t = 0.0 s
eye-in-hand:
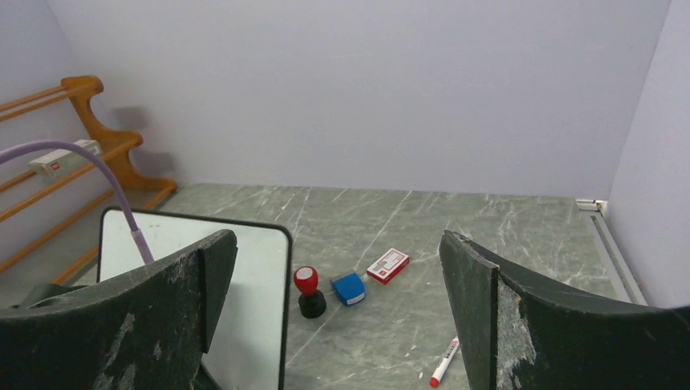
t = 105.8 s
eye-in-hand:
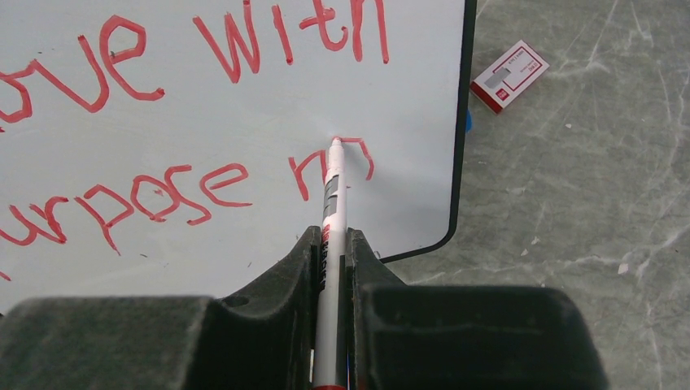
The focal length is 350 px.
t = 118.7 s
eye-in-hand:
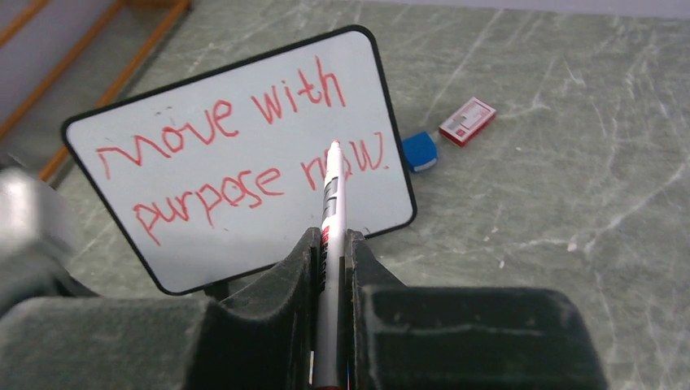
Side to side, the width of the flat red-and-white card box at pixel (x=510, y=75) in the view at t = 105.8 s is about 1.5 inches.
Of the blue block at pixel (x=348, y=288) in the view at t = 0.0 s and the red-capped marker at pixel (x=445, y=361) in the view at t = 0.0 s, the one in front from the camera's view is the red-capped marker.
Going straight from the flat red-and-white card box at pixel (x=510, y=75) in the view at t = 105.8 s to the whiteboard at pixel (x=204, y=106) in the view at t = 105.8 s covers 10.7 inches.
